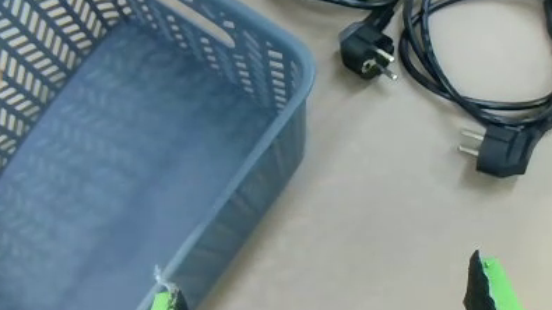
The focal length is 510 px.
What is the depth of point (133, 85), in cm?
37.9
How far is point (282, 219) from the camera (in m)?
0.36
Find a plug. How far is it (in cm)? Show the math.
Location: (368, 50)
Edge pixels: (368, 23), (368, 78)
Size in the image = 78 − 23 = 55 px
True size ≈ 4.2 cm
Depth = focal length × true size ÷ size in the image = 510 × 4.2 ÷ 55 = 38.9 cm
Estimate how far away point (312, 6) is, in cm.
40.3
